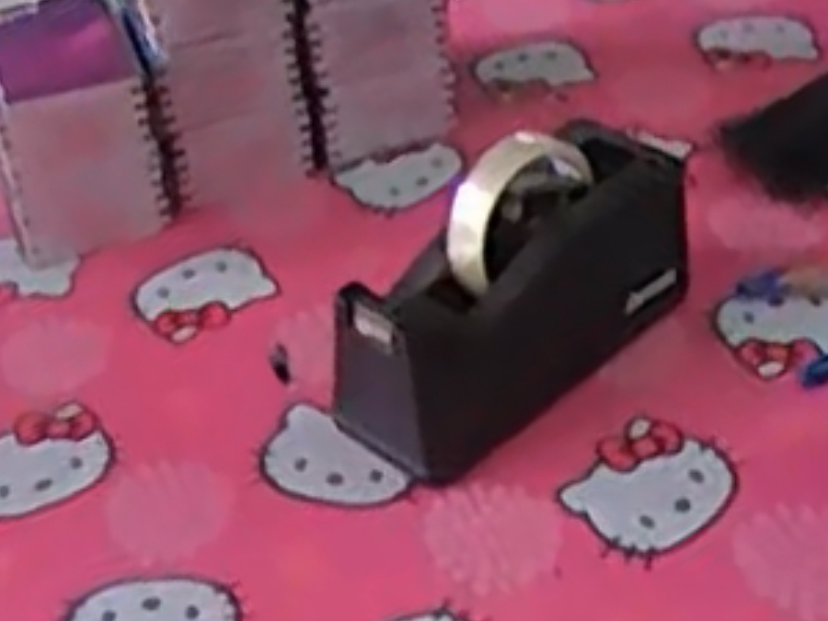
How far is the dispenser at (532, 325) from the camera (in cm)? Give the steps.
Edge pixels: (339, 428), (677, 157)
True span ≈ 21.9 cm
Span in pixels = √((677 − 339)² + (428 − 157)²) = 433 px
Focal length ≈ 1680 px
Distance = focal length × true span / span in pixels = 1680 × 21.9 / 433 = 85.0 cm
